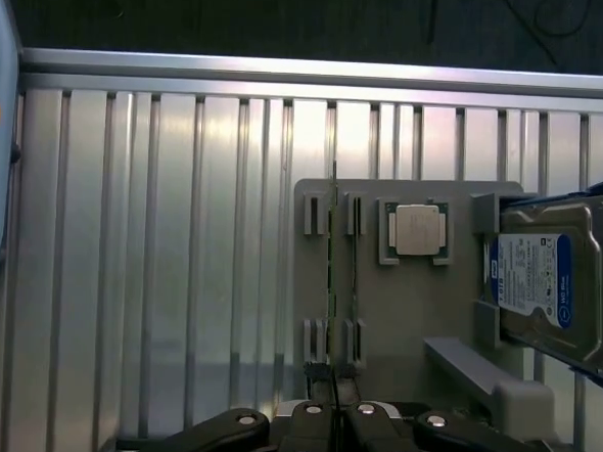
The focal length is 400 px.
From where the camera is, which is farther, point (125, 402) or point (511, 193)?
point (125, 402)

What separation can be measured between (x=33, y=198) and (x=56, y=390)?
0.170 meters

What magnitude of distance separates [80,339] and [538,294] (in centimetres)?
37.3

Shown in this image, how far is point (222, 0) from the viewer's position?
1.206m

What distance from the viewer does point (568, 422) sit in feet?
1.187

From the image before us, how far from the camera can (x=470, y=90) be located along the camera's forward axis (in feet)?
1.224

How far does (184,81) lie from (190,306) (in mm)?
202

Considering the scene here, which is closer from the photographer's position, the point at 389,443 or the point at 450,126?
the point at 389,443

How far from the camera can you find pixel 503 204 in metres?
0.326

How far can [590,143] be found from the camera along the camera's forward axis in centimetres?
36.9

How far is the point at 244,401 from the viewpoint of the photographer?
35.8cm

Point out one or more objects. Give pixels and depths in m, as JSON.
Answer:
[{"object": "tray", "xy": [414, 315], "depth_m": 0.355}, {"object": "ram", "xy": [333, 273], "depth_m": 0.354}, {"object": "slatted metal table", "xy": [138, 283], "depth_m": 0.359}]

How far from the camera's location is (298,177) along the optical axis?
1.192 feet

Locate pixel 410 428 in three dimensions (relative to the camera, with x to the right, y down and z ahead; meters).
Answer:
(0.027, 0.051, 0.100)

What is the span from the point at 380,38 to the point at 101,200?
3.590ft

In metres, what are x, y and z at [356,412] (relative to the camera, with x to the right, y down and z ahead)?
(0.015, 0.050, 0.108)

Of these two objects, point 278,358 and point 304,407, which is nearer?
point 304,407

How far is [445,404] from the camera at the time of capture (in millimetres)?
353
